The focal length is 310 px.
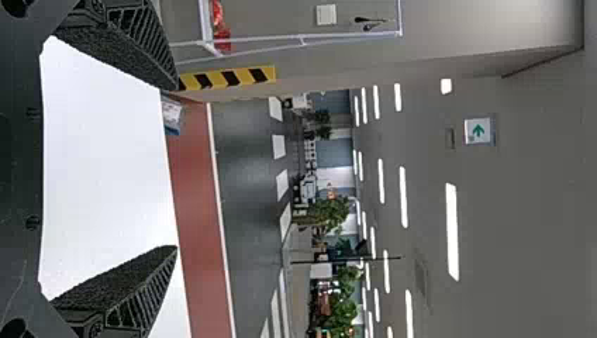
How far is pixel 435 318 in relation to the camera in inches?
193.87

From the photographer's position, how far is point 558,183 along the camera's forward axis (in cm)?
211.5

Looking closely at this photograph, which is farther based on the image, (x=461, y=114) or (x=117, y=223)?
(x=461, y=114)

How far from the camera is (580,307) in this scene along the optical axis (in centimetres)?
200.6

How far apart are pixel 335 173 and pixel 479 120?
316.99 inches

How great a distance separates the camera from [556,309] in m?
2.220

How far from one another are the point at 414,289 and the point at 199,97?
554.4cm

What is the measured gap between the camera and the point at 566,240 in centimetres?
207.4

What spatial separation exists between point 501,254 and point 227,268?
8.857 feet

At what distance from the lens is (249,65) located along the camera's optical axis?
202.2 centimetres

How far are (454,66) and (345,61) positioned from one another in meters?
0.846

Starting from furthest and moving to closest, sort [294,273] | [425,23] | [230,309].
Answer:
[294,273] > [230,309] > [425,23]

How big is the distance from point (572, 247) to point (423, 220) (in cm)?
320.8

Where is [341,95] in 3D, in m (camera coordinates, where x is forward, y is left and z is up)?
(10.509, -1.476, 2.503)

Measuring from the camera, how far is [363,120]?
952.6 cm

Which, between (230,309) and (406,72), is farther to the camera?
(230,309)

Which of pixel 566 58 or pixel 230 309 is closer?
pixel 566 58

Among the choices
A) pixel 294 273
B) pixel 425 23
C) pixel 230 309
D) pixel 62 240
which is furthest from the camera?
pixel 294 273

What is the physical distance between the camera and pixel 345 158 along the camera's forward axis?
10.733m

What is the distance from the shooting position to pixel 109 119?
401 mm

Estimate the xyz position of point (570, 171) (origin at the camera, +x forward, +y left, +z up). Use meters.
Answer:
(1.998, -1.803, -0.023)

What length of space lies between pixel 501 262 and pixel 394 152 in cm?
424.0

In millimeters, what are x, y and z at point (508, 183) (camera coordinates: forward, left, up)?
(2693, -1874, -143)
